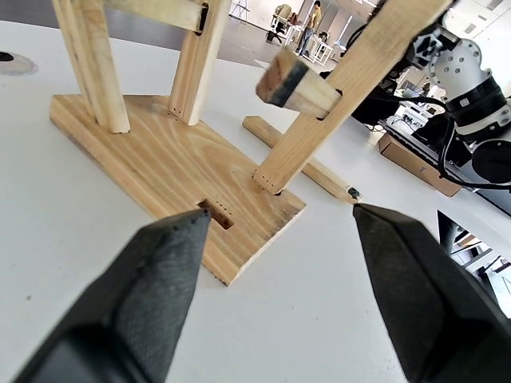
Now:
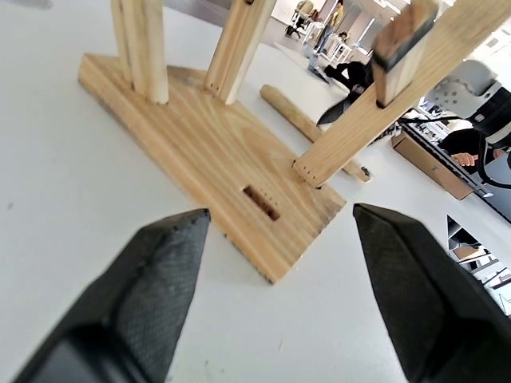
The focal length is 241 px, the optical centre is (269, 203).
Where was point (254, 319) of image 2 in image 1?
[260, 369]
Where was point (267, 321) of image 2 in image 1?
[272, 369]
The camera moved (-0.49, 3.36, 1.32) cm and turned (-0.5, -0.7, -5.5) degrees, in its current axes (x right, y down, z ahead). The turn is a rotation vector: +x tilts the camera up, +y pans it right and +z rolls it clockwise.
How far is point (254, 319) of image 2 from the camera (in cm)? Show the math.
Match in image 1: (260, 369)
Lens distortion: small
Corrected for the turn = (260, 369) rotated by (0.5, 0.7, 5.5) degrees = (247, 364)
Disparity in y = 364 − 319 = 45 px
Pixels from centre = 364 − 203 = 161 px
Depth = (focal length × move down − pixels from centre × move ahead) / disparity = (241 × 3.36 − 161 × 1.32) / 45 = (809.76 − 212.52) / 45 = 597.24 / 45 = 13.3 cm
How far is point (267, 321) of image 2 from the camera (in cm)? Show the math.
Match in image 1: (272, 369)
Lens distortion: small
Corrected for the turn = (272, 369) rotated by (0.5, 0.7, 5.5) degrees = (259, 366)
Disparity in y = 366 − 321 = 45 px
Pixels from centre = 366 − 203 = 163 px
Depth = (focal length × move down − pixels from centre × move ahead) / disparity = (241 × 3.36 − 163 × 1.32) / 45 = (809.76 − 215.16) / 45 = 594.6 / 45 = 13.2 cm
